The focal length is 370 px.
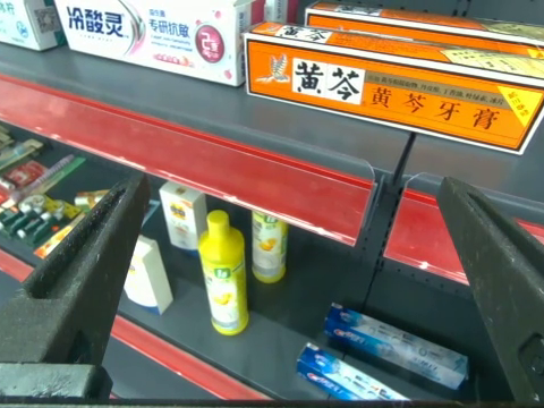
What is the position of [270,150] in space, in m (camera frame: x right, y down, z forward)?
(-0.001, -0.034, 0.240)

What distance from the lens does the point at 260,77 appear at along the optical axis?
27.9 cm

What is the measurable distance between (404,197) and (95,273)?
6.72 inches

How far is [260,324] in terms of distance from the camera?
0.593m

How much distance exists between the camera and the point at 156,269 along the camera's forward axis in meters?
0.559

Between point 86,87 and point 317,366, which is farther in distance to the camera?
point 317,366

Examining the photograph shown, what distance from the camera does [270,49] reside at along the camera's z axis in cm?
26.3

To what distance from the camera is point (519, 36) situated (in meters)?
0.259

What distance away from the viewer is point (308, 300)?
24.59 inches

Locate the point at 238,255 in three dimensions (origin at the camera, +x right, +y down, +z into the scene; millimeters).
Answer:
(-43, 66, 476)

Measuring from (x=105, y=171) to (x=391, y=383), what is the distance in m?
0.727

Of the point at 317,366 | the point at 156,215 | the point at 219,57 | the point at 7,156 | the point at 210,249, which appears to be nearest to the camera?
the point at 219,57

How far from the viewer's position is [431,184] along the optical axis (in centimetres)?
20.9

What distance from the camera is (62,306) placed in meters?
0.075

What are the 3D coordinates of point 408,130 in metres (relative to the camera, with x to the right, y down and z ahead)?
(0.091, -0.049, 0.253)

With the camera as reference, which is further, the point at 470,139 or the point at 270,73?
the point at 270,73

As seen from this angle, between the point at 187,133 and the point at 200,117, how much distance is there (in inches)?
0.55

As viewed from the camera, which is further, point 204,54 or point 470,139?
point 204,54

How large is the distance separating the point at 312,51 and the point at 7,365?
23.9 centimetres

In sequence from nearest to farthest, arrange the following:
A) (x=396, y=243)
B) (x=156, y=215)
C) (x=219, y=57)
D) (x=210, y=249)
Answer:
(x=396, y=243)
(x=219, y=57)
(x=210, y=249)
(x=156, y=215)

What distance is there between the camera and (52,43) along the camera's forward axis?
0.367 meters

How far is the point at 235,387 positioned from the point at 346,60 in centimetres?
47.1

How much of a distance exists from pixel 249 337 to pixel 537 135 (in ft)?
1.527
